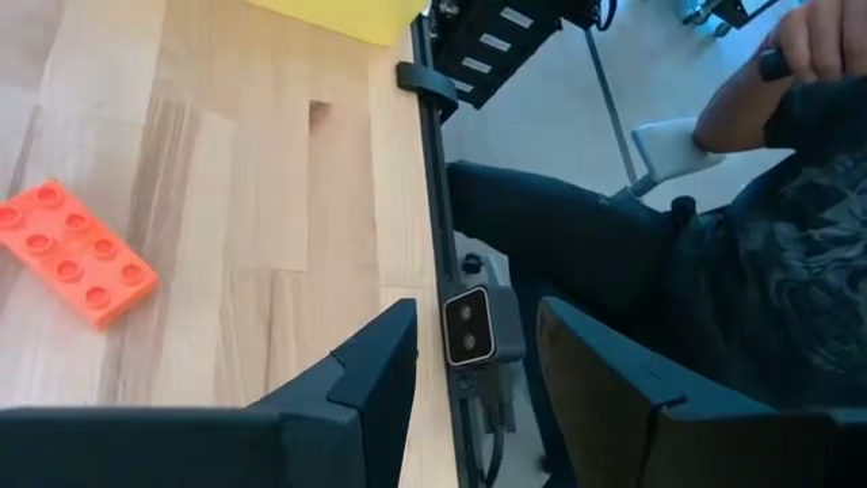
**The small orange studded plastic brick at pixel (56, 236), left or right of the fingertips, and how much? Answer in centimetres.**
17.7 cm left

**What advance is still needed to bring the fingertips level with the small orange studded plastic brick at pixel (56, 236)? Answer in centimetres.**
8.3 cm

